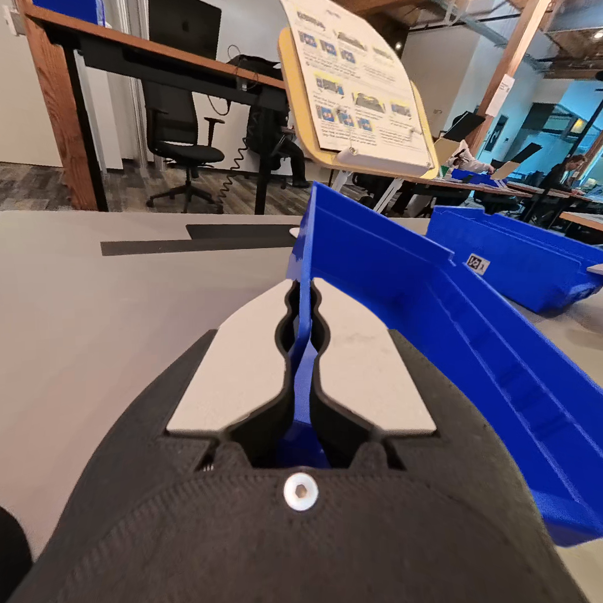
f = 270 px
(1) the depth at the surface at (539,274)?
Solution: The depth is 440 millimeters.
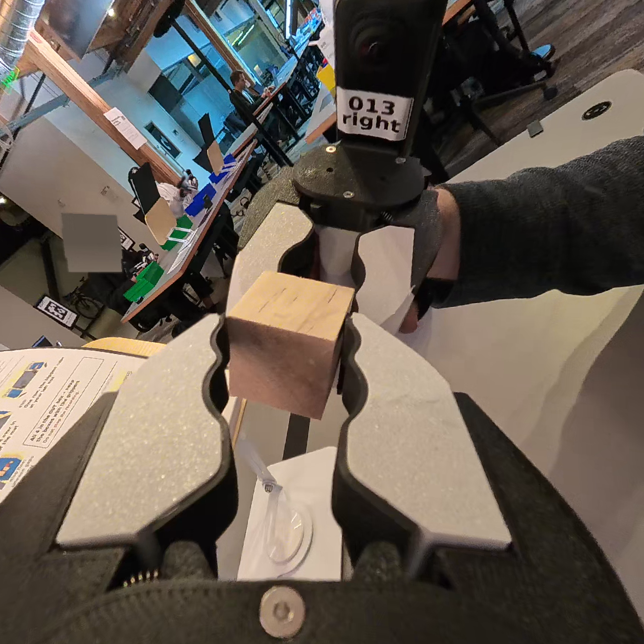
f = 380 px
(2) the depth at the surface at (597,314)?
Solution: The depth is 416 millimeters.
